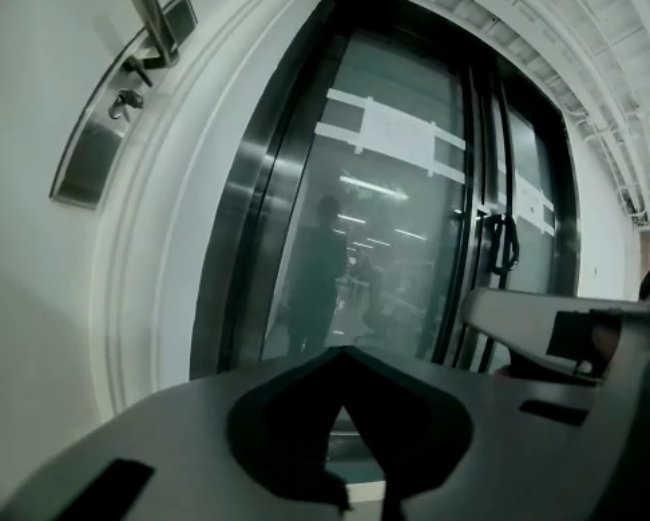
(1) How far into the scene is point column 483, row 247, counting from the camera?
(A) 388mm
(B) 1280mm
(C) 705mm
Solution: C
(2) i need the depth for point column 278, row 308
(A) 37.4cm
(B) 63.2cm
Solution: B
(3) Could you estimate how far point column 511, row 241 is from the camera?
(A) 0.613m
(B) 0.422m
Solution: A
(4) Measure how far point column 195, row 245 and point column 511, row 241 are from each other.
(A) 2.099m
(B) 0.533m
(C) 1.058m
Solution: C
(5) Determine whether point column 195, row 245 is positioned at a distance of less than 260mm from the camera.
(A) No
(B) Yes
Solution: A
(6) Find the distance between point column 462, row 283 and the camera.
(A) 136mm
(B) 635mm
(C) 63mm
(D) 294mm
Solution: B
